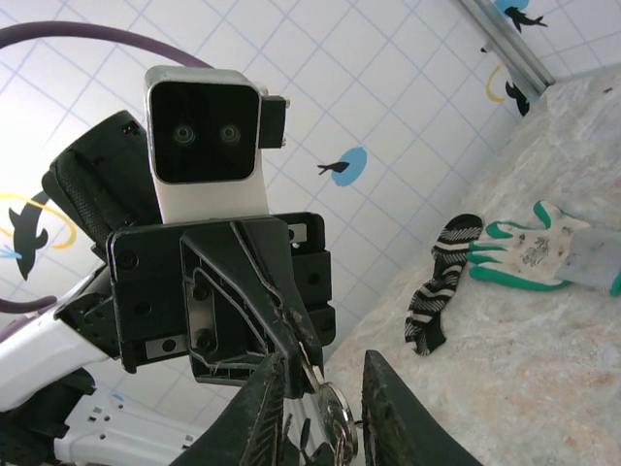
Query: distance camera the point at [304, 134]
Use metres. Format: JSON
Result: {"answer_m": 0.695}
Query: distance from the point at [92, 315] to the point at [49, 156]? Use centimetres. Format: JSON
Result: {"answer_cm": 48.8}
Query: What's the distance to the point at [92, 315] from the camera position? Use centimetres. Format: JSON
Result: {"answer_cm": 25.6}
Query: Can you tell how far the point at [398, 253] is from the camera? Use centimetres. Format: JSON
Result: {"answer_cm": 77.8}
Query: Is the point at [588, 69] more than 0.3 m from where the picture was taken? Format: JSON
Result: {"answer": true}
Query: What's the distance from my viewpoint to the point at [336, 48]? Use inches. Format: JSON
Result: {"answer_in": 26.7}
